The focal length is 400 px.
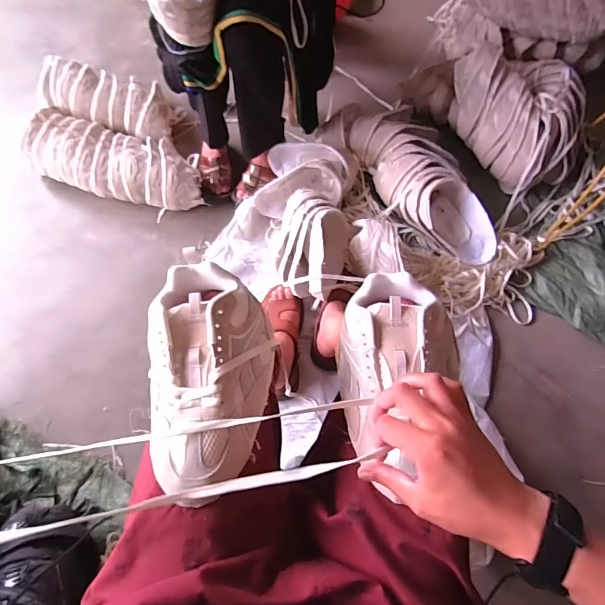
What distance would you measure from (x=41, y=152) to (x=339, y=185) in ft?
2.603

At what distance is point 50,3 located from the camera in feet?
4.659

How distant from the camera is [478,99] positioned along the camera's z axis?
107.7 cm

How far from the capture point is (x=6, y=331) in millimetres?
984

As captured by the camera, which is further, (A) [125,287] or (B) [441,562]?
(A) [125,287]

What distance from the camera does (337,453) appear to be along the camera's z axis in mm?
461

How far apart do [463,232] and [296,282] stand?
0.481m

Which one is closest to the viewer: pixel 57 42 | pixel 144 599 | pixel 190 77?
pixel 144 599

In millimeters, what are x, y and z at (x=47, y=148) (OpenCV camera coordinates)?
(-666, -403, 1039)

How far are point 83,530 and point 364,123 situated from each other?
3.702 feet

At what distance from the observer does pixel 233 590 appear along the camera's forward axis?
0.369 metres

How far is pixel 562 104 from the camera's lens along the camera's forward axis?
41.87 inches

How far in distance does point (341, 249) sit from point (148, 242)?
52.7cm

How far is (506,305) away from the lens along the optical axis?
3.365 feet

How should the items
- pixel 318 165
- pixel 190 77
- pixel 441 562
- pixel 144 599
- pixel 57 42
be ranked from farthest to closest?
pixel 57 42 > pixel 318 165 > pixel 190 77 > pixel 441 562 > pixel 144 599

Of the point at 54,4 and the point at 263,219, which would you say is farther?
the point at 54,4

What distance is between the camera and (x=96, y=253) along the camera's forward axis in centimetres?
108.1

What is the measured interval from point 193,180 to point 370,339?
31.19 inches

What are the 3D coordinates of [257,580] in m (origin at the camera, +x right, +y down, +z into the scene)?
(-0.045, 0.274, 0.392)

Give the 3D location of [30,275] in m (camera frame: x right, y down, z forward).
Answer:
(-0.725, -0.073, 1.057)

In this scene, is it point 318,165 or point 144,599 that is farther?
point 318,165

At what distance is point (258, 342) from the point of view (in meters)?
0.445

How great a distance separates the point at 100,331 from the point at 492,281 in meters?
0.986
